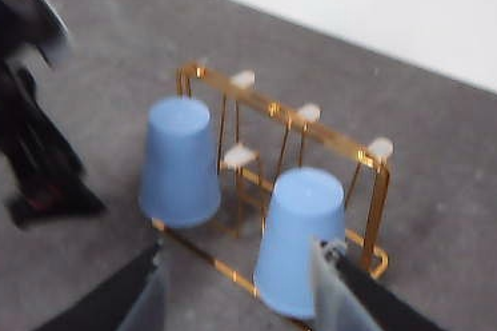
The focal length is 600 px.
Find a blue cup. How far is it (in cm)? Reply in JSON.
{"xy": [180, 190], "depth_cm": 54.3}
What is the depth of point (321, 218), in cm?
46.0
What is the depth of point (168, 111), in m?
0.536
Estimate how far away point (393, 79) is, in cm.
86.5
